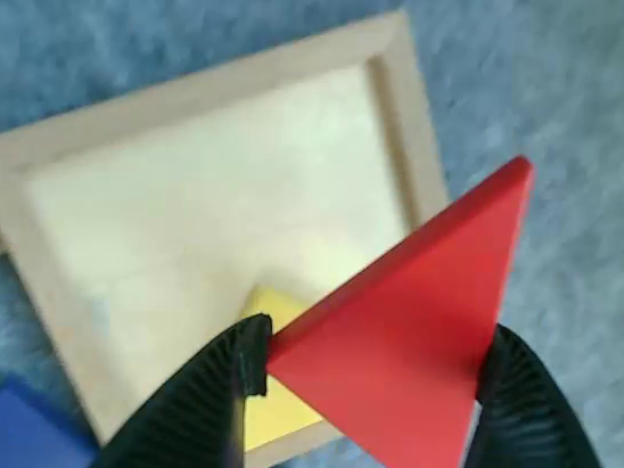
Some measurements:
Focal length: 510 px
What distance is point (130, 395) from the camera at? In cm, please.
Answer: I'd estimate 16.2 cm.
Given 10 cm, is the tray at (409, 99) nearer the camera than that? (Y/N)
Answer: N
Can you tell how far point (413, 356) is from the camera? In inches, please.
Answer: It's roughly 4.2 in from the lens.
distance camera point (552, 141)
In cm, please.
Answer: Estimated at 17.2 cm.
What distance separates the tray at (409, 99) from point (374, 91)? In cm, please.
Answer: I get 1.1 cm.
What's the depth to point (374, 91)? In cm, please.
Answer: Roughly 15.4 cm.
